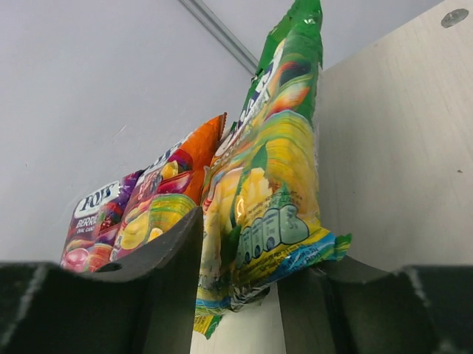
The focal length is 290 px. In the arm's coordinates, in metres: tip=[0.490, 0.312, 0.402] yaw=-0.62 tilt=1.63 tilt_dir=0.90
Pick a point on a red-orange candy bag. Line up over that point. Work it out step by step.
Red-orange candy bag: pixel (168, 189)
Where the gripper would land: (237, 211)
Gap right in the image ≈ -0.063 m
Gap up in the image ≈ 0.046 m
Image right, in the arm's axes = (cos(yaw), sin(yaw)) = (cos(-0.62), sin(-0.62)) = (0.814, -0.581)
Image up, in the arm's axes = (-sin(yaw), cos(yaw)) = (0.581, 0.814)
Move = gap right × image right + gap up × image up = -0.063 × (0.814, -0.581) + 0.046 × (0.581, 0.814) = (-0.025, 0.074) m
New position = tip + move = (0.490, 0.312) + (-0.025, 0.074) = (0.465, 0.386) m
Distance to move = √((-0.025)² + 0.074²) = 0.078 m
Lined up before moving (within 0.02 m)? 0.078 ≥ 0.02, so no
